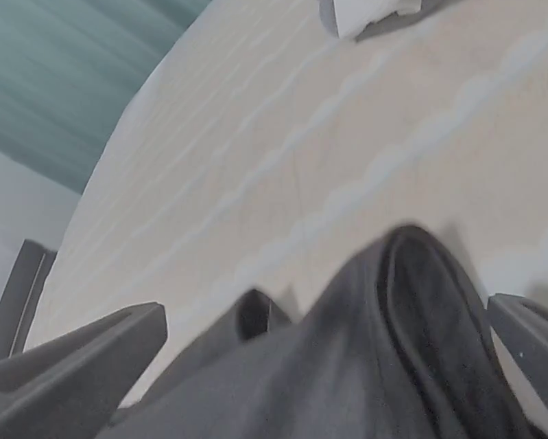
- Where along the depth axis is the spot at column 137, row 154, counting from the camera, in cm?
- 70.5 cm
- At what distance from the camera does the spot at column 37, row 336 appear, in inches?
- 31.5 in
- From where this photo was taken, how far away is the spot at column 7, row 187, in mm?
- 2145 mm
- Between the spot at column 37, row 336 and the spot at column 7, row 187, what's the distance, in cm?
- 187.5 cm
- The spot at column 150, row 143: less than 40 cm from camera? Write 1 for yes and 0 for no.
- 0
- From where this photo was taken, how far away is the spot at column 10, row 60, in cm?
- 157.9 cm
